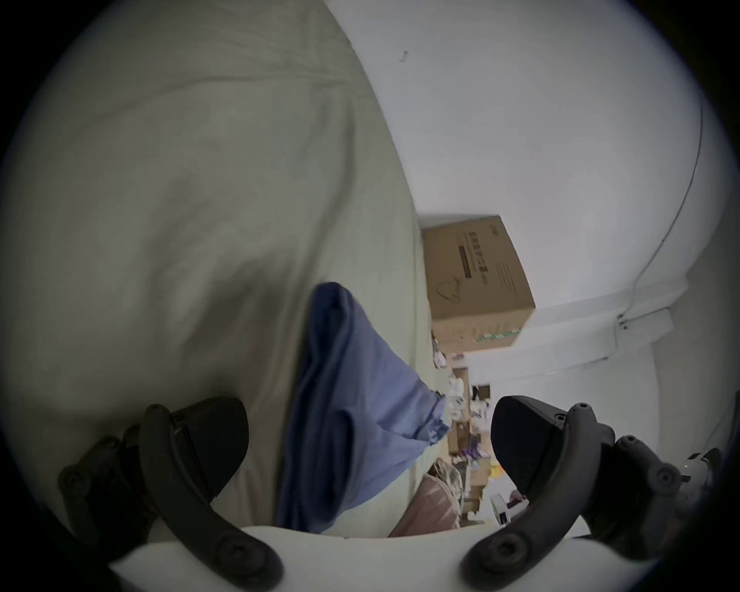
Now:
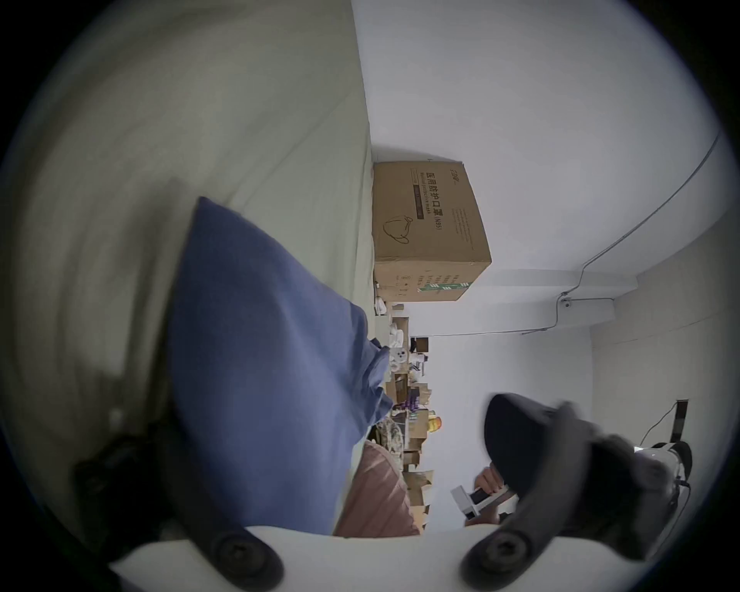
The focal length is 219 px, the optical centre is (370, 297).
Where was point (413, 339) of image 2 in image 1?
[475, 387]
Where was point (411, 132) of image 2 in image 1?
[448, 196]
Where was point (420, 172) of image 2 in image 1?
[463, 233]
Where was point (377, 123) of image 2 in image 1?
[417, 193]
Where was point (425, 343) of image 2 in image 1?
[487, 390]
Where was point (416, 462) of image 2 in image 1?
[476, 509]
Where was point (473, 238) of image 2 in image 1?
[517, 287]
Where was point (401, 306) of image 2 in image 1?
[461, 357]
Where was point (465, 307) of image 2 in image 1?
[520, 350]
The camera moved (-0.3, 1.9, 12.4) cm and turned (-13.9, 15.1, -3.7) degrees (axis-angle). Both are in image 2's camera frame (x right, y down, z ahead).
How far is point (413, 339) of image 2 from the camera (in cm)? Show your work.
In image 1: (475, 387)
Lens distortion: too large to triangulate
Depth ≈ 293.0 cm
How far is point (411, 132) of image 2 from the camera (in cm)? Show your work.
In image 1: (448, 196)
Lens distortion: too large to triangulate
Depth ≈ 83.0 cm
